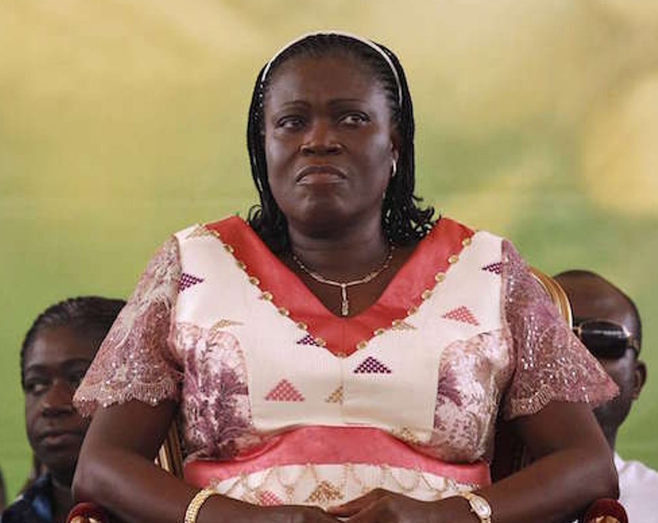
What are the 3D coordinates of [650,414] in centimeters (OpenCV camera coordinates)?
(95, 45, 948)

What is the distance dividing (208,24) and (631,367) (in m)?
2.02

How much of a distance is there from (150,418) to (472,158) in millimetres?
3879

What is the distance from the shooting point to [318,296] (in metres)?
6.13

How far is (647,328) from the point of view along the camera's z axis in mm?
9459

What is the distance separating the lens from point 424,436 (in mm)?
5791

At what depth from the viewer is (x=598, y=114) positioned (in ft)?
31.5

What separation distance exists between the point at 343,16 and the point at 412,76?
0.28 m

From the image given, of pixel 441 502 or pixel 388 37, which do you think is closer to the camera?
pixel 441 502

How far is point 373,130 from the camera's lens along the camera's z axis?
19.9ft

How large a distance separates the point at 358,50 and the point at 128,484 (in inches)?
41.8

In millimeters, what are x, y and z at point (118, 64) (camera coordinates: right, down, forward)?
(-631, -590, 9628)

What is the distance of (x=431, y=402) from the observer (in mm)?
5798

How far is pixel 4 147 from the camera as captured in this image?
9.56m

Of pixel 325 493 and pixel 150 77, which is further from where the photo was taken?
pixel 150 77

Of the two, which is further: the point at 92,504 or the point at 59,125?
the point at 59,125

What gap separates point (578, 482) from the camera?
5697mm

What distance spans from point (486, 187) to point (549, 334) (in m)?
3.53

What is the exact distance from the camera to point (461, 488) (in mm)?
5787

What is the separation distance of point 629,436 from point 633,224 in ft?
2.06

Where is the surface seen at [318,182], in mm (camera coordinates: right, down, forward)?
(-19, -147, 5981)
